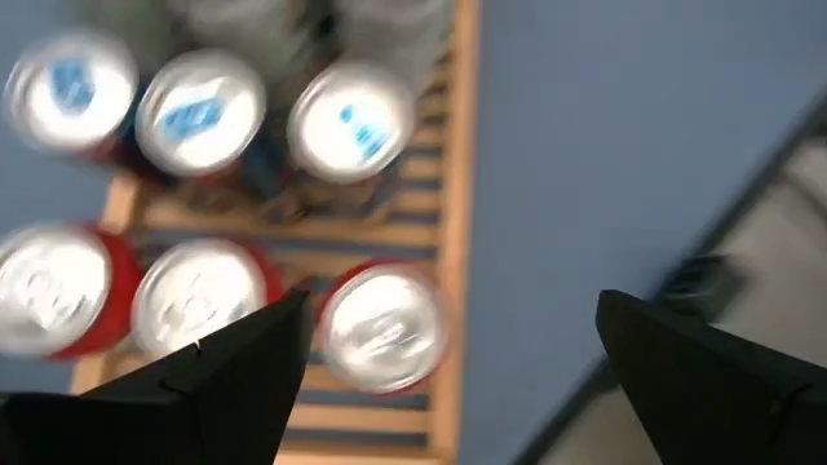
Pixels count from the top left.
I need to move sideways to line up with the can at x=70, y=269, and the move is 128 mm left.
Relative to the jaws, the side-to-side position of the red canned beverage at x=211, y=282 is 88 mm left.
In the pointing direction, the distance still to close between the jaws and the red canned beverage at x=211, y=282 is 45 mm.
